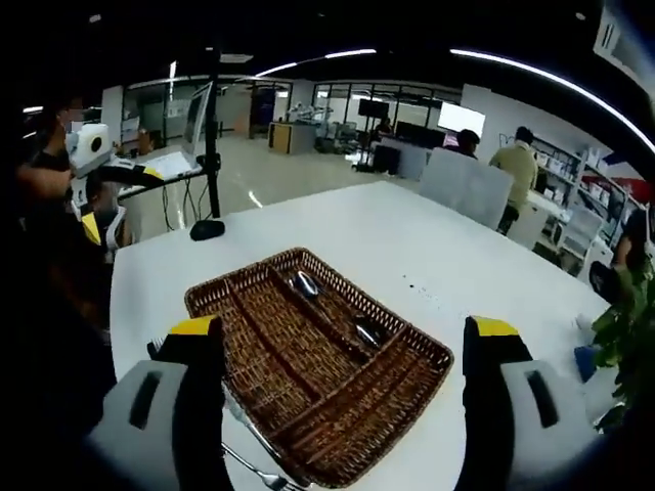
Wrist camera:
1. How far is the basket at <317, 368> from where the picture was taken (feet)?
0.8 feet
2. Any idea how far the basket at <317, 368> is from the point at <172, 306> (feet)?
0.9 feet
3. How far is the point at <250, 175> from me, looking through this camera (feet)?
10.7 feet
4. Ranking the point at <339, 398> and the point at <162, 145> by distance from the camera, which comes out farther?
the point at <162, 145>
